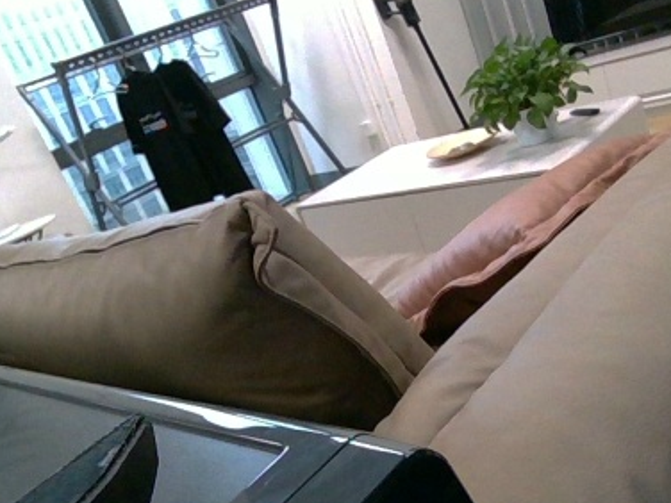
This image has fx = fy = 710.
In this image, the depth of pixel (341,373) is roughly 68.8 cm.
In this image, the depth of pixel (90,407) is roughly 43.0 cm.
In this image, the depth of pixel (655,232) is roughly 64.9 cm.
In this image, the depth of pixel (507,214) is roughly 105.1 cm.
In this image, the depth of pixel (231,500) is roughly 26.8 cm.
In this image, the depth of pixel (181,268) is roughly 66.3 cm.
